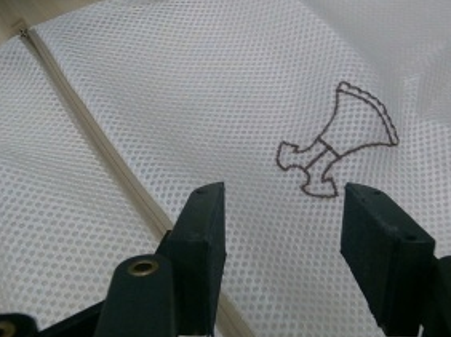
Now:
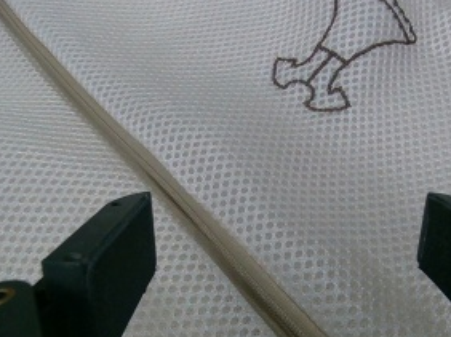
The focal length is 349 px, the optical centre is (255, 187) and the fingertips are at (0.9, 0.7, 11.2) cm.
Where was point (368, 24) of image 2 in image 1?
[361, 127]
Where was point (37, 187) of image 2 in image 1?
[68, 237]
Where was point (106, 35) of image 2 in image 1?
[137, 99]
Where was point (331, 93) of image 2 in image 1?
[324, 182]
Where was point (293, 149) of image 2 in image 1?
[287, 228]
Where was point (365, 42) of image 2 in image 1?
[356, 142]
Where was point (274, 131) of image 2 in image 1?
[272, 210]
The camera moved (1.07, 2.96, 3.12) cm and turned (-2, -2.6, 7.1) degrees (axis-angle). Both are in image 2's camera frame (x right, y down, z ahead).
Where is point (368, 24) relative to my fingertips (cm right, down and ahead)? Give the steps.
In image 1: (361, 127)
Lens distortion: small
With the camera's turn undone = (361, 127) rotated by (2, 2.6, -7.1) degrees = (370, 99)
Shift in y = 99 - 24 = 75 px
Pixels from centre = 99 - 187 = -88 px
Depth = (focal length * move down - pixels from centre * move ahead) / shift = (349 * 2.96 - (-88) * 3.12) / 75 = (1033.04 - (-274.56)) / 75 = 1307.6 / 75 = 17.4 cm
Right of the camera: about 5.7 cm
Down from the camera: about -8.2 cm
From the fingertips = (right, down, depth) - fingertips = (5.7, -8.2, 17.4) - (0.9, 0.7, 11.2) = (4.8, -8.9, 6.2) cm
Between the fingers? no
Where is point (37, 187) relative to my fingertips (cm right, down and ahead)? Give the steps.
In image 1: (68, 237)
Lens distortion: small
With the camera's turn undone = (68, 237) rotated by (2, 2.6, -7.1) degrees = (95, 245)
Shift in x = 95 - 37 = 58 px
Pixels from centre = 95 - 255 = -160 px
Depth = (focal length * move right - pixels from centre * move ahead) / shift = (349 * 1.07 - (-160) * 3.12) / 58 = (373.43 - (-499.2)) / 58 = 872.63 / 58 = 15.0 cm
Right of the camera = (x - centre x) * depth / focal length = (37 - 255) * 15.0 / 349 = -9.4 cm
Down from the camera = (y - centre y) * depth / focal length = (187 - 187) * 15.0 / 349 = 0.0 cm
From the fingertips = (right, down, depth) - fingertips = (-9.4, 0.0, 15.0) - (0.9, 0.7, 11.2) = (-10.3, -0.7, 3.8) cm
Between the fingers? no
